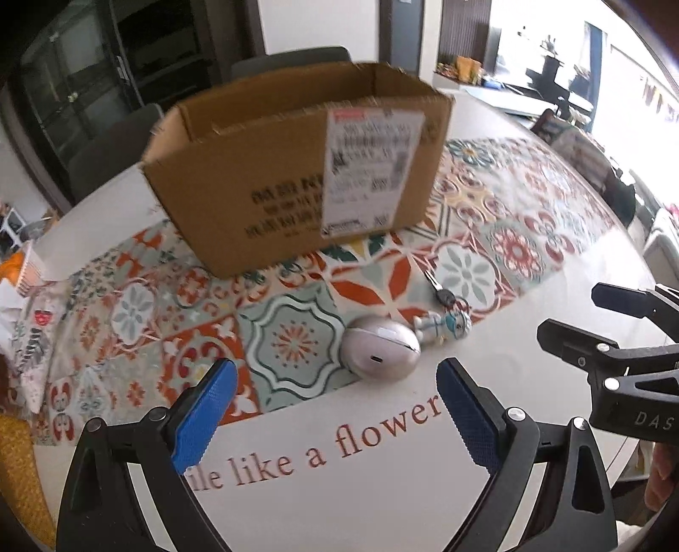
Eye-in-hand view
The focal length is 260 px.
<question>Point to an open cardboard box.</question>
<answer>(297, 170)</answer>
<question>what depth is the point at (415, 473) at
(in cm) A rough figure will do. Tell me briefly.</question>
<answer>Looks like 16 centimeters.</answer>
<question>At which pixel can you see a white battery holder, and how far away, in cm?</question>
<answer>I don't see any white battery holder in this image.</answer>
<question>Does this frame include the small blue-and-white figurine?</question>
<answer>Yes</answer>
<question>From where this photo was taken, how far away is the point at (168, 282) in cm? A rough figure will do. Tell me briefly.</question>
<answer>26 centimeters from the camera.</answer>
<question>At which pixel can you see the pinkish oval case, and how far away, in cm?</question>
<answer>(381, 347), 19 centimeters</answer>
